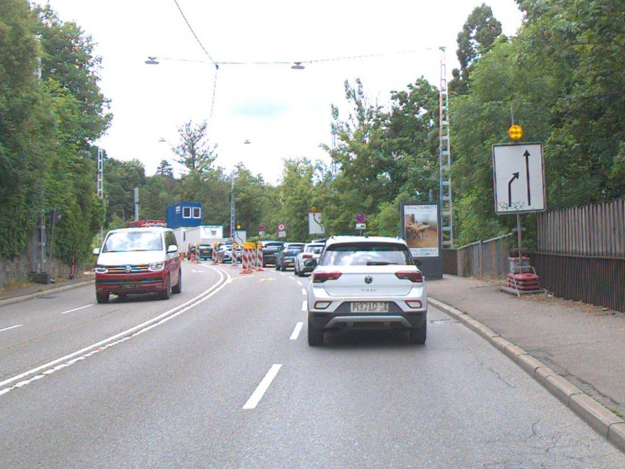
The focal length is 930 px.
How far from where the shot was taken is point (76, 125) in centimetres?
4215

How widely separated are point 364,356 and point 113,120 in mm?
36976

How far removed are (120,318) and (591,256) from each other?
31.6 feet

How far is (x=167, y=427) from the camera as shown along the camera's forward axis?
774 centimetres

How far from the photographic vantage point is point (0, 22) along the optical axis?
30.4 metres

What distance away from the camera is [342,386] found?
953 centimetres

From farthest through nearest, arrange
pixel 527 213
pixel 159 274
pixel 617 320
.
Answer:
1. pixel 159 274
2. pixel 527 213
3. pixel 617 320

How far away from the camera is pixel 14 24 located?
31827 mm

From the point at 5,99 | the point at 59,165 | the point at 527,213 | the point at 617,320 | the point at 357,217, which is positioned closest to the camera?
the point at 617,320

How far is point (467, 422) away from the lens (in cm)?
768

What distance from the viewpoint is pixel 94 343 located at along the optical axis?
1427 cm

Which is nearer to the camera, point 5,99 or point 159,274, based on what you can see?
point 159,274

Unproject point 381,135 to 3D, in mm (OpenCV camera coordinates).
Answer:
(5111, -7007, 68298)

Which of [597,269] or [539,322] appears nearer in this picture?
[539,322]

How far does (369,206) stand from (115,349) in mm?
48209

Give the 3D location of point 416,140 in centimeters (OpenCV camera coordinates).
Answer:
(729, -620, 6421)

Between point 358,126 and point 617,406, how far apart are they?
66255mm

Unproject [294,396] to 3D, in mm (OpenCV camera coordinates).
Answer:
(-173, 1500, 9051)

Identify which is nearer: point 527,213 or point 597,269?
point 597,269

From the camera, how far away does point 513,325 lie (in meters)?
14.8

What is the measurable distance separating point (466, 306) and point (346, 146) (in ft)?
151

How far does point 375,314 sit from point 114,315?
9162 mm

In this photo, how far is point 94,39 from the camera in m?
48.0
